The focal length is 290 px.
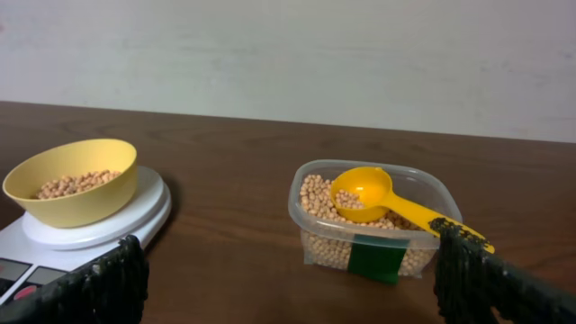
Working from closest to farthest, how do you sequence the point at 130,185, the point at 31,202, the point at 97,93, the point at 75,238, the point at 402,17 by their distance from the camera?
the point at 31,202, the point at 75,238, the point at 130,185, the point at 402,17, the point at 97,93

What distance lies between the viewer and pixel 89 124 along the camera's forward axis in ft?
1.92

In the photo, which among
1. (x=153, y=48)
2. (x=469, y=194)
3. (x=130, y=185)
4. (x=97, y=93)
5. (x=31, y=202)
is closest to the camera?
(x=31, y=202)

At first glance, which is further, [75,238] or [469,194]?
[469,194]

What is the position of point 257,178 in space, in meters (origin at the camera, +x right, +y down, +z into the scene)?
(-0.040, 0.027, 0.429)

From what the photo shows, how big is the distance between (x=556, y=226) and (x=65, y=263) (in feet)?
1.79

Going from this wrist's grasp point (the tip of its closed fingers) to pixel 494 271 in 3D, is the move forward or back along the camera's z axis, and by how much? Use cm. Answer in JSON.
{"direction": "back", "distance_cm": 2.2}

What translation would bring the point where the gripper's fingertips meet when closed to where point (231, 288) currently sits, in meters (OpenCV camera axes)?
(-0.050, 0.086, 0.179)

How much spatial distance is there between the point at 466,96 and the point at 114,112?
0.74 metres

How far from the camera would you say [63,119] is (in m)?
0.61

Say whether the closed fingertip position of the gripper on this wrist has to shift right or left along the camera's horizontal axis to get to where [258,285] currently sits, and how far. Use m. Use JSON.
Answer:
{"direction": "left", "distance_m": 0.025}

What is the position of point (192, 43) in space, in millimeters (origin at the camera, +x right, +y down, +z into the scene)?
(-180, -226, 563)

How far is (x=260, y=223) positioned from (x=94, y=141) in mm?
221

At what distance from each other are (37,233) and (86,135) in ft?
1.05

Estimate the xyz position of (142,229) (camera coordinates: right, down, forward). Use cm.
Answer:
(-14.9, 7.3, 30.5)

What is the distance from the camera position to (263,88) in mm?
597

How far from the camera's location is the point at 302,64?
1.854 feet

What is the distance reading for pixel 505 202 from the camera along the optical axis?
40.3cm

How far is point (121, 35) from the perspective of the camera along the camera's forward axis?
56.9cm

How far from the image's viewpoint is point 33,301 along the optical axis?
6.1cm

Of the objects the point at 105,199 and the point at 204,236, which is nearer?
the point at 105,199

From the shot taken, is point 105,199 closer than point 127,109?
Yes

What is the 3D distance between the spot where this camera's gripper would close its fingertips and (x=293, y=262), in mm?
218

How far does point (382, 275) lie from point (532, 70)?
51.8 centimetres

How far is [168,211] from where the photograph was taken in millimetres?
344

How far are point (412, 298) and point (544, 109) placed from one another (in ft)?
1.76

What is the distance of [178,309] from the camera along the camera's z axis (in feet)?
0.84
